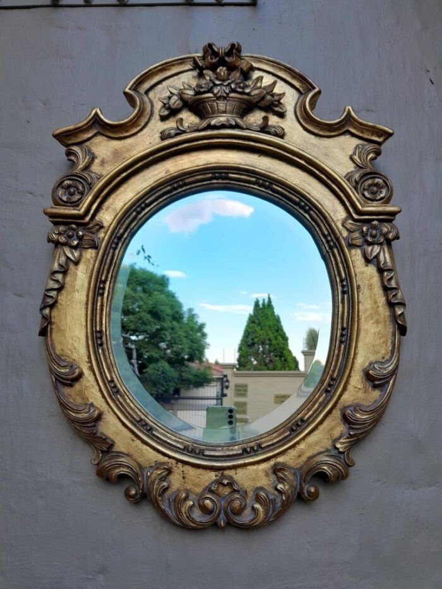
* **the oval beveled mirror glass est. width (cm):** 32
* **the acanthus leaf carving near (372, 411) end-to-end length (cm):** 19
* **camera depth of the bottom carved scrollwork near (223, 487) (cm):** 121
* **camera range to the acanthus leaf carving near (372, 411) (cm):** 122
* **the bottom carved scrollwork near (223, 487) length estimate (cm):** 36
